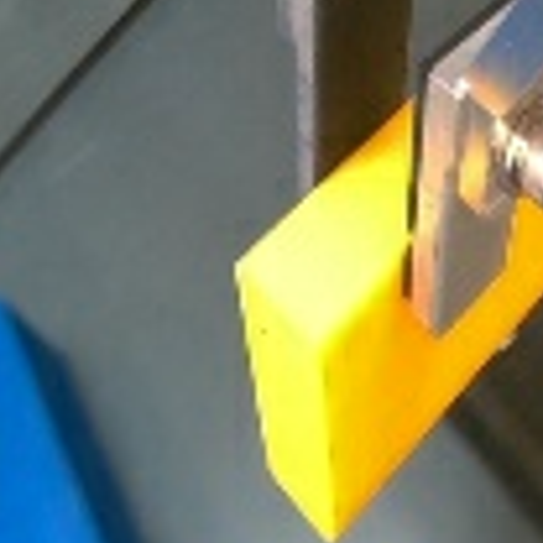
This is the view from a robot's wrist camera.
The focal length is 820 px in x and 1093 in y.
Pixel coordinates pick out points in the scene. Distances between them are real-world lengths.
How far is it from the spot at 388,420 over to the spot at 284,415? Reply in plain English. I'd say 2.1 cm.
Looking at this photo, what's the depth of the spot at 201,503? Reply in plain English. Close to 33.4 cm.
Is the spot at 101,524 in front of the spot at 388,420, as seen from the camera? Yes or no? no
